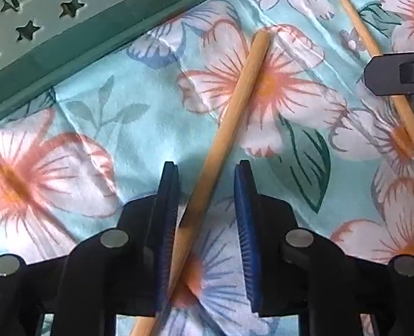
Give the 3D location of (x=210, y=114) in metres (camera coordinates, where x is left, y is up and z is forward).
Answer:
(-0.001, 0.021, 0.139)

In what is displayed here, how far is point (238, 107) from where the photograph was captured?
140 mm

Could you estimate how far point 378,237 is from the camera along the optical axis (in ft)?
0.435

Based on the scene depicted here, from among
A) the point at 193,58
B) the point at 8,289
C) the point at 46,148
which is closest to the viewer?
the point at 8,289

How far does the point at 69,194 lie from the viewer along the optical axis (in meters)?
0.122

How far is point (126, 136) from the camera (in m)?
0.129

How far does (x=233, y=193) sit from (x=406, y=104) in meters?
0.096

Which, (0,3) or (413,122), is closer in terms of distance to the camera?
(0,3)

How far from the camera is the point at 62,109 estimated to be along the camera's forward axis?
0.126 metres

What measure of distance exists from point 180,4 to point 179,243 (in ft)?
0.345

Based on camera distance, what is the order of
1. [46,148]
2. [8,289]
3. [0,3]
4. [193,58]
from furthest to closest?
[193,58] > [46,148] > [0,3] > [8,289]

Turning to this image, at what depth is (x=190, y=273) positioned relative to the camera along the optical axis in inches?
4.77

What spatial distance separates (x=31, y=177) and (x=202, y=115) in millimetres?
70

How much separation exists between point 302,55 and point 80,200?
0.114 meters

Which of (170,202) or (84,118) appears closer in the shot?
(170,202)

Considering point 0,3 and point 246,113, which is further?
point 246,113

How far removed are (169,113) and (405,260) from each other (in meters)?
0.097

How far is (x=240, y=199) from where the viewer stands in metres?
0.110

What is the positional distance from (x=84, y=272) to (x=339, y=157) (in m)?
0.109

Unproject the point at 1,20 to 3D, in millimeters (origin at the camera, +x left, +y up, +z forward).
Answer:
(69, 45, 96)

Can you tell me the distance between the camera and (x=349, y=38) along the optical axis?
0.526 ft

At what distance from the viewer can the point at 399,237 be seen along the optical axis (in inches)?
5.26

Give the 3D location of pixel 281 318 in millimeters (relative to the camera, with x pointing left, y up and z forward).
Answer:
(-26, -56, 120)
